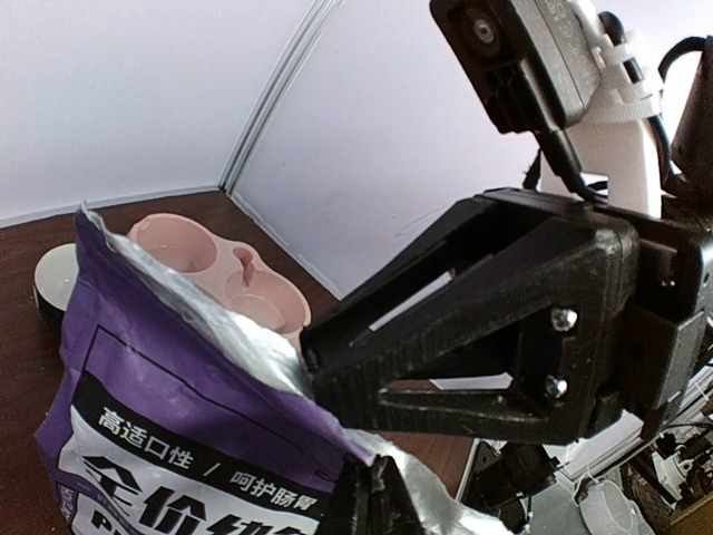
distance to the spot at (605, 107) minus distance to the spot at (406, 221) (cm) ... -58.9
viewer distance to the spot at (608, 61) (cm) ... 7.2
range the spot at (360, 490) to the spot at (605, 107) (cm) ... 11.5
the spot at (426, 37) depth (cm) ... 56.2
